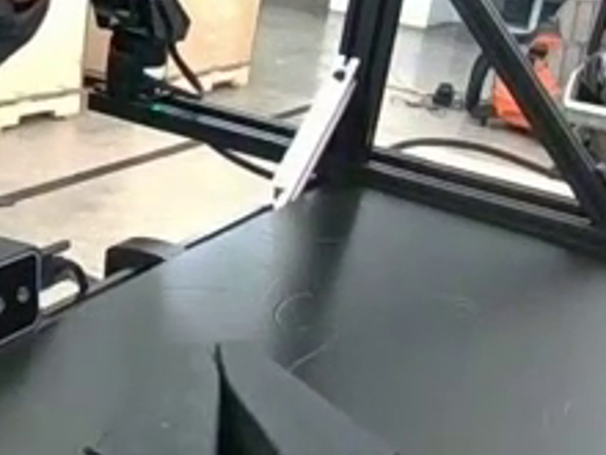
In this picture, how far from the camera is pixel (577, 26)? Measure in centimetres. Around 269 cm
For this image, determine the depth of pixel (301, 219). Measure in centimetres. Around 70 cm
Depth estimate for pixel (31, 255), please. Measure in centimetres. Around 44 cm
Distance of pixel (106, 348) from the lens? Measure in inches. Around 18 in
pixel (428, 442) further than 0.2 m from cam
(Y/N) Y
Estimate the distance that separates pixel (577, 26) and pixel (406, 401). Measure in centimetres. Around 242 cm
